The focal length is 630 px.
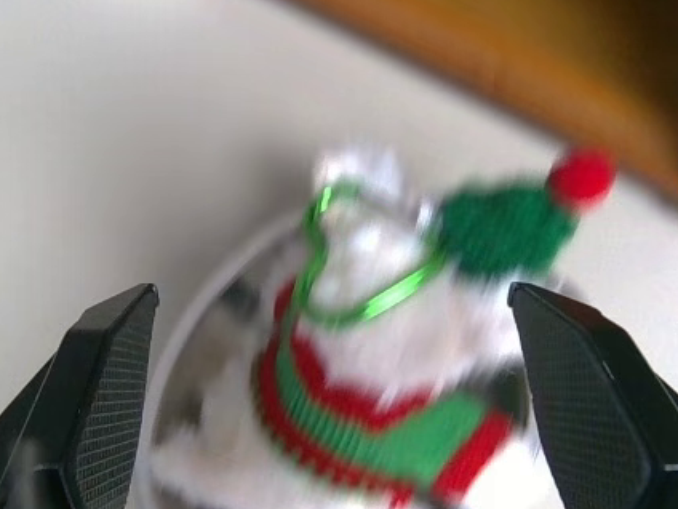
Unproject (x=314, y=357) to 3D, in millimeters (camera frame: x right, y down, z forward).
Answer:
(-7, 28, 172)

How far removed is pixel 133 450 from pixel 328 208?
3.81 inches

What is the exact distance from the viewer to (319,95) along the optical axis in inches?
11.30

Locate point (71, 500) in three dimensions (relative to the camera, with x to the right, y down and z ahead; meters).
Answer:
(-0.030, 0.028, 0.068)

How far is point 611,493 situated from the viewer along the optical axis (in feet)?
0.258

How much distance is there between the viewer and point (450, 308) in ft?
0.522

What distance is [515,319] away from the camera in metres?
0.115

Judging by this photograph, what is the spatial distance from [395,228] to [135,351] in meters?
0.086

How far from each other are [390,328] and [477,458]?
0.153ft

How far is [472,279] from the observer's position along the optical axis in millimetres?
156

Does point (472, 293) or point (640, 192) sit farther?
point (640, 192)

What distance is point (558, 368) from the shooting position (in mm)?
96

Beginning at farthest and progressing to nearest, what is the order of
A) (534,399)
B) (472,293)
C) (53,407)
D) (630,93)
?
(630,93), (472,293), (534,399), (53,407)

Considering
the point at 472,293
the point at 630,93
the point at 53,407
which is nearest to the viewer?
the point at 53,407

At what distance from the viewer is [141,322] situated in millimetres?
99

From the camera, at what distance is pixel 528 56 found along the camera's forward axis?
0.869ft

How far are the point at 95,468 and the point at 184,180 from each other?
212mm

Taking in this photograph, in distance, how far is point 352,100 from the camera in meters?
0.288

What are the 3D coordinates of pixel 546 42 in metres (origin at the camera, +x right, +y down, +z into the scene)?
(0.084, -0.086, 0.267)

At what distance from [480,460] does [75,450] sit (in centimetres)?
13.2

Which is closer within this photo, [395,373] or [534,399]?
[534,399]

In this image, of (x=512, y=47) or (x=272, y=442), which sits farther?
(x=512, y=47)

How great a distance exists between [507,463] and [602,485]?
0.341ft
